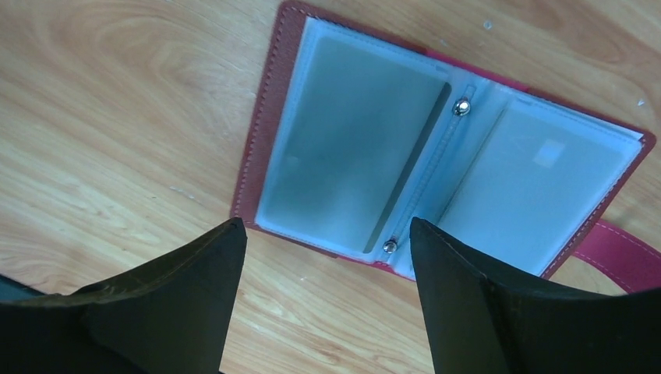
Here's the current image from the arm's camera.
[request] closest to cam between pixel [190, 321] and pixel [48, 51]?
[reply] pixel [190, 321]
[request] closest to cam between pixel [376, 78] and pixel [220, 133]?
[reply] pixel [376, 78]
[request] closest to cam between pixel [429, 334] and pixel [433, 178]?
[reply] pixel [429, 334]
